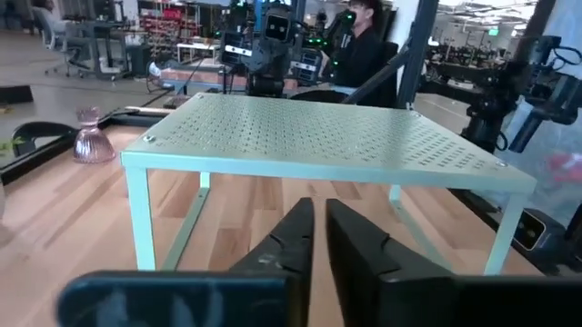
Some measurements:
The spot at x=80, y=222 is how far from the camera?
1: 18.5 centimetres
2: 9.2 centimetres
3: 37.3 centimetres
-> 3
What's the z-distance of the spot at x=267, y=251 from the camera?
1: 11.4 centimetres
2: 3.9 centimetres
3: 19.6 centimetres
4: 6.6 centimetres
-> 4
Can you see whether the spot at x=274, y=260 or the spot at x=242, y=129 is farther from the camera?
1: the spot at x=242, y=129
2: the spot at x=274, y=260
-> 1
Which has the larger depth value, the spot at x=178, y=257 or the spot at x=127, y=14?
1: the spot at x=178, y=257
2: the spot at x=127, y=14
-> 2
